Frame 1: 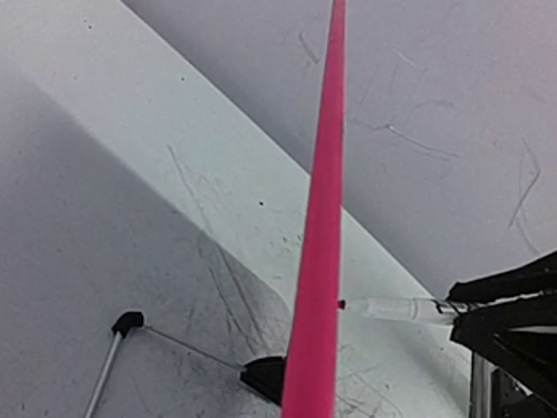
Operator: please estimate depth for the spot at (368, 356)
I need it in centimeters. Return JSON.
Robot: {"value_cm": 52.7}
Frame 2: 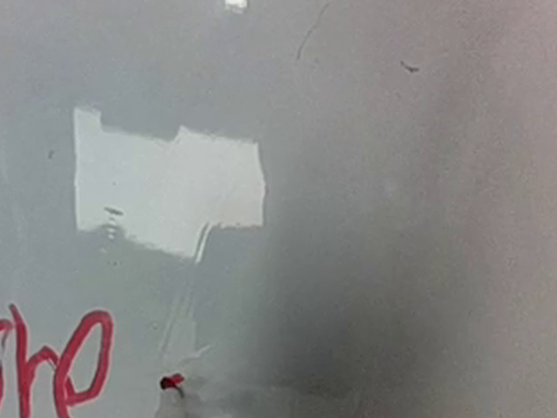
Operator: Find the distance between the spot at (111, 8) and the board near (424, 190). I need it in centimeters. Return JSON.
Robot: {"value_cm": 7.6}
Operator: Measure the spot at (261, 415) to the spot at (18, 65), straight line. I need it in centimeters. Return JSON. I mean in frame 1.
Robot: {"value_cm": 37.9}
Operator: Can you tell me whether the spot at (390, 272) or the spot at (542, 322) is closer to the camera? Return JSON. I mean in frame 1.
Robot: {"value": "spot at (542, 322)"}
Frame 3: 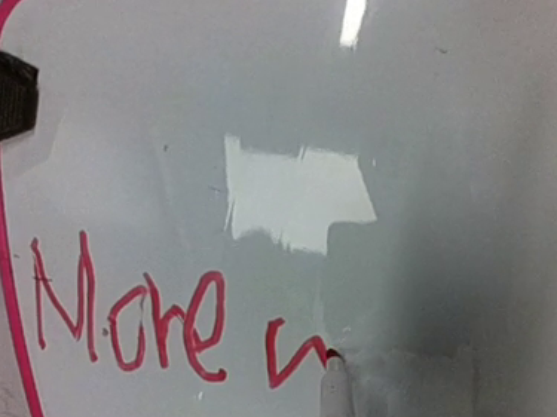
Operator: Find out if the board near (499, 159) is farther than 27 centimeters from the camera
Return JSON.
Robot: {"value": false}
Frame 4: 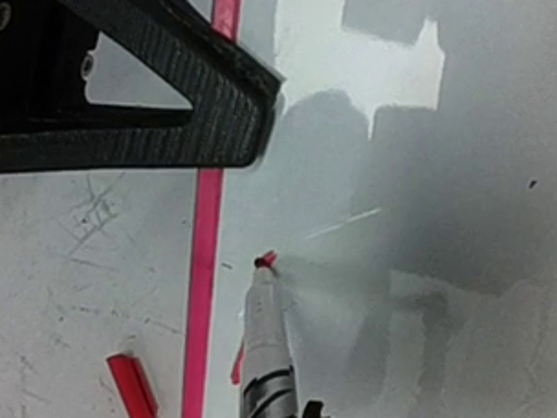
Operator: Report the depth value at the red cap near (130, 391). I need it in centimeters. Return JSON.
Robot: {"value_cm": 30.6}
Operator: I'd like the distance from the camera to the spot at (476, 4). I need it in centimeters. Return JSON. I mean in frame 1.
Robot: {"value_cm": 58.9}
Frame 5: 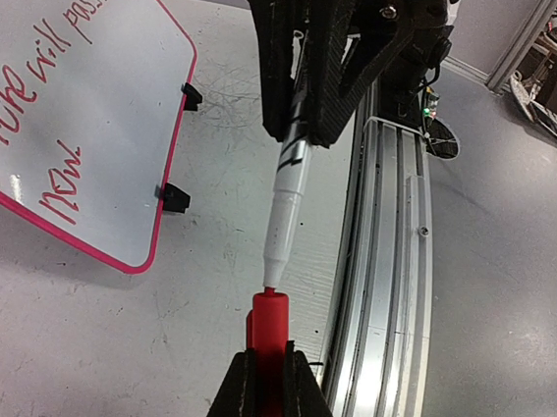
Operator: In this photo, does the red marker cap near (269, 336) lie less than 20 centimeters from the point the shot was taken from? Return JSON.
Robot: {"value": true}
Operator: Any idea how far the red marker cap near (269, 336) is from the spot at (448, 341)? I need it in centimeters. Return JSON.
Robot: {"value_cm": 29.1}
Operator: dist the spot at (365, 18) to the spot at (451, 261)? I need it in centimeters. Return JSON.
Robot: {"value_cm": 31.7}
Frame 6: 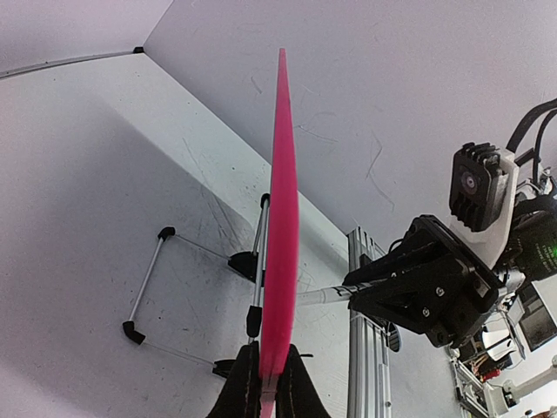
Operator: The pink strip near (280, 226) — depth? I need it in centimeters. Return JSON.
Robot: {"value_cm": 6.6}
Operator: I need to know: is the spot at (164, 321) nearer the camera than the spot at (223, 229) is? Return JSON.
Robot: {"value": true}
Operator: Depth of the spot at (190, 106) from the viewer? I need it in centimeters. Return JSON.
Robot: {"value_cm": 61.5}
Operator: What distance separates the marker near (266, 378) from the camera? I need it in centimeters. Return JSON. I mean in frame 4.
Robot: {"value_cm": 10.6}
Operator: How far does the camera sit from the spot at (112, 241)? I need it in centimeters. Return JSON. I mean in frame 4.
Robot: {"value_cm": 36.2}
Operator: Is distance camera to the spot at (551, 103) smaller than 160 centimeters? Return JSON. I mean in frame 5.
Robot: {"value": true}
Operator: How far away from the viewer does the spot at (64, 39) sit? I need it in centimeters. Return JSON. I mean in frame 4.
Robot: {"value_cm": 14.6}
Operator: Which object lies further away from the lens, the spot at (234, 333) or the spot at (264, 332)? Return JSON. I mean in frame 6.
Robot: {"value": "spot at (234, 333)"}
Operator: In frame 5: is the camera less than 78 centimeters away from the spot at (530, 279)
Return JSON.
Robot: {"value": true}
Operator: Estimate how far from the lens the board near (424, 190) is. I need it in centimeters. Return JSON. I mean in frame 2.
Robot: {"value_cm": 12.8}
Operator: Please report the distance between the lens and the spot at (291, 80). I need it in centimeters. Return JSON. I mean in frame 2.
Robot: {"value_cm": 12.5}
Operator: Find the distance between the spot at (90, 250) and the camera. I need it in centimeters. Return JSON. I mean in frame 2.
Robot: {"value_cm": 13.4}
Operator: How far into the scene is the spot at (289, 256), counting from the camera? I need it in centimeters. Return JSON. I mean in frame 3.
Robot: {"value_cm": 13.8}
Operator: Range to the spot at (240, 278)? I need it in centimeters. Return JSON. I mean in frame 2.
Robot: {"value_cm": 13.3}
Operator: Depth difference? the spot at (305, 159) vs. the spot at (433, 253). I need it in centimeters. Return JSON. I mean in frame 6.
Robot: {"value_cm": 51.7}
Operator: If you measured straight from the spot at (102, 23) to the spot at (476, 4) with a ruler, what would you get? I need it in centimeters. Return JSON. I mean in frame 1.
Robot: {"value_cm": 44.6}
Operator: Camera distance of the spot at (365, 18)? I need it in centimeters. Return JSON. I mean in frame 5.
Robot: {"value_cm": 11.8}
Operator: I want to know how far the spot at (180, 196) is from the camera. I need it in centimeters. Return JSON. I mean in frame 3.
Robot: {"value_cm": 14.4}
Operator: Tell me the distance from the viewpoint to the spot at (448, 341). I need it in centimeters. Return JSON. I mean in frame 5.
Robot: {"value_cm": 29.9}
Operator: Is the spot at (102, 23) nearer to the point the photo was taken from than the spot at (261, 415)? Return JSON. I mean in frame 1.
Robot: {"value": false}
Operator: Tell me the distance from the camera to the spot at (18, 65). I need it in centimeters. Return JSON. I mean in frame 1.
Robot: {"value_cm": 46.5}
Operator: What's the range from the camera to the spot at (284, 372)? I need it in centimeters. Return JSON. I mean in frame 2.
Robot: {"value_cm": 13.6}
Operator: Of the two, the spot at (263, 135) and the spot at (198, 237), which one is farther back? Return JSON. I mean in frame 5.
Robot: {"value": "spot at (263, 135)"}
